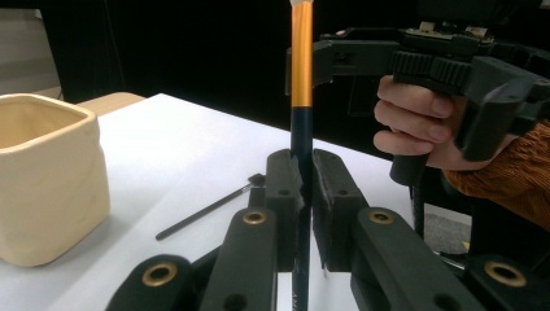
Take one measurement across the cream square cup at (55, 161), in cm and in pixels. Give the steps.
Physical span ~ 12.8 cm
Endpoints: (55, 100), (55, 258)
Apparent span = 258 - 100 = 158 px
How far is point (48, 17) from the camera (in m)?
0.969
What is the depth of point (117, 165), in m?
0.350
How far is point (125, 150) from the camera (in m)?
0.380
